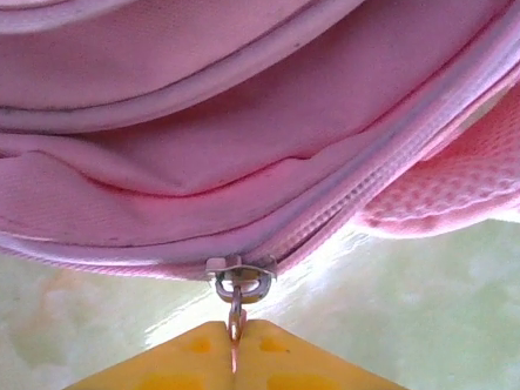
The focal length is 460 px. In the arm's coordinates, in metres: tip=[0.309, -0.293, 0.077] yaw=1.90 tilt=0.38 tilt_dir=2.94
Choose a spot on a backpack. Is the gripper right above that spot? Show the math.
Backpack: pixel (133, 83)
Spot straight below the gripper: (229, 306)
Error right in the image ≈ -0.020 m
Error up in the image ≈ 0.047 m
Image right, in the arm's axes = (cos(yaw), sin(yaw)) = (cos(1.90), sin(1.90)) = (-0.323, 0.946)
Image up, in the arm's axes = (-sin(yaw), cos(yaw)) = (-0.946, -0.323)
Move = error right × image right + error up × image up = -0.020 × (-0.323, 0.946) + 0.047 × (-0.946, -0.323) = (-0.038, -0.034) m
Target = tip + move = (0.309, -0.293) + (-0.038, -0.034) = (0.271, -0.327) m
Distance to move = √((-0.038)² + (-0.034)²) = 0.051 m
Lined up (within 0.02 m)? 0.051 ≥ 0.02, so no
